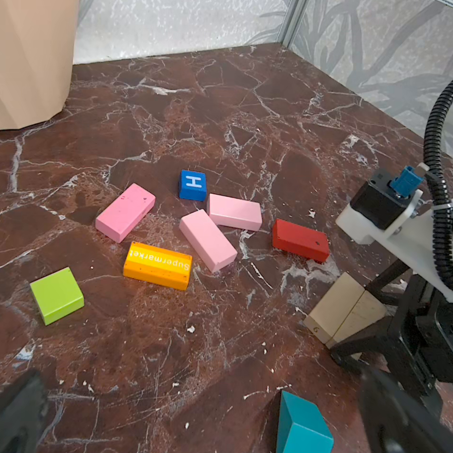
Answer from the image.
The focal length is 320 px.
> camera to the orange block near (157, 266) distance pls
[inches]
It's roughly 11.2 in from the lens.
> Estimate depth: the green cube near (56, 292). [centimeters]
Somewhere near 24.8 cm.
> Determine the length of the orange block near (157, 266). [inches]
2.3 in.
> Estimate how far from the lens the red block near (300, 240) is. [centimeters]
Around 35.0 cm.
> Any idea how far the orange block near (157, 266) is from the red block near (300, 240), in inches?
About 6.4 in, straight-line.
